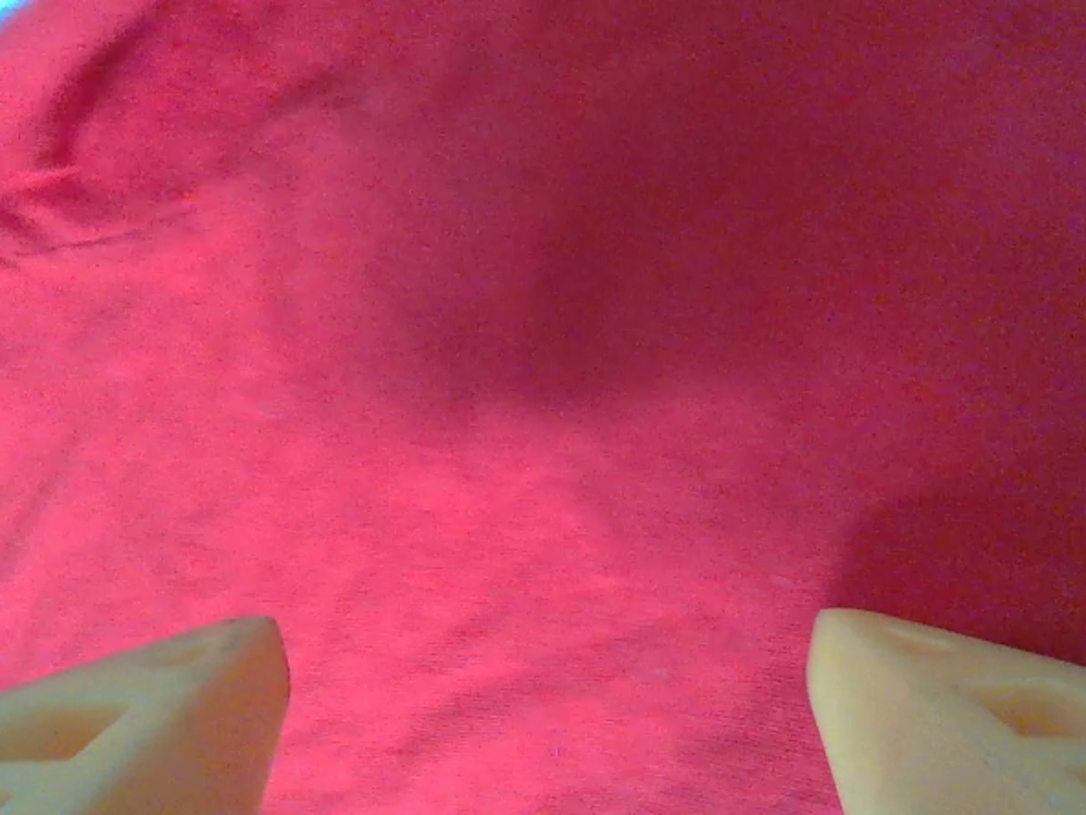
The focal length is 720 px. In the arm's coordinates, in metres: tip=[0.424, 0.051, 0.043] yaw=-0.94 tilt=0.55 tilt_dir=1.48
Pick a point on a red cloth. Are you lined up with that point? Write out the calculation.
Red cloth: pixel (637, 305)
Spot straight below the gripper: (615, 577)
Offset right in the picture: about 0.005 m
Offset up in the picture: about 0.044 m
Picture right, in the arm's axes = (cos(yaw), sin(yaw)) = (cos(-0.94), sin(-0.94)) = (0.590, -0.808)
Picture up, in the arm's axes = (-sin(yaw), cos(yaw)) = (0.808, 0.590)
Move = offset right * picture right + offset up * picture up = 0.005 * (0.590, -0.808) + 0.044 * (0.808, 0.590) = (0.039, 0.022) m
New position = tip + move = (0.424, 0.051) + (0.039, 0.022) = (0.463, 0.073) m
Length of the move = sqrt(0.039^2 + 0.022^2) = 0.045 m
Lined up (within 0.02 m)? 0.045 >= 0.02, so no
